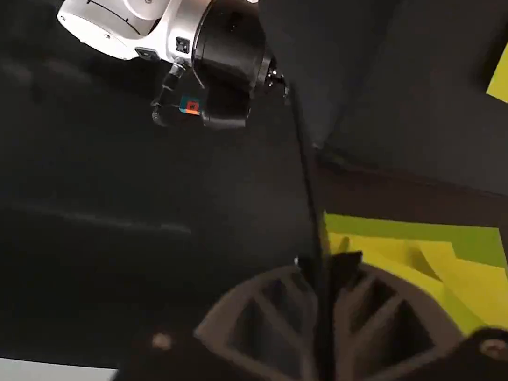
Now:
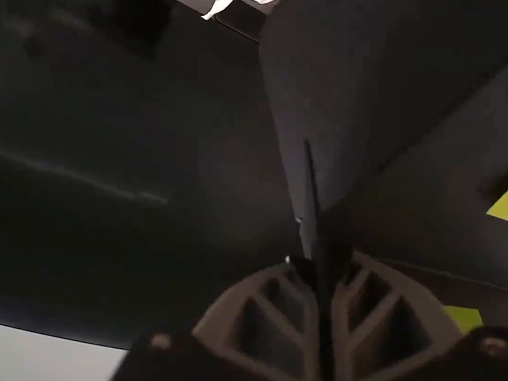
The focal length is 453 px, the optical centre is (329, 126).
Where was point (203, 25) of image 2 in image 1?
hidden
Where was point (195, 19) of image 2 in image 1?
hidden
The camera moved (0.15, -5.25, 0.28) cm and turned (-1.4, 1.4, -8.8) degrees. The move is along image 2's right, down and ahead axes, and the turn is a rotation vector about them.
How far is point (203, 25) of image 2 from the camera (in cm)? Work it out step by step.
In image 1: hidden, so can't triangulate
Depth: about 113.9 cm
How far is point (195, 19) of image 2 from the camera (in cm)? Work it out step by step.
In image 1: hidden, so can't triangulate
Depth: about 112.7 cm
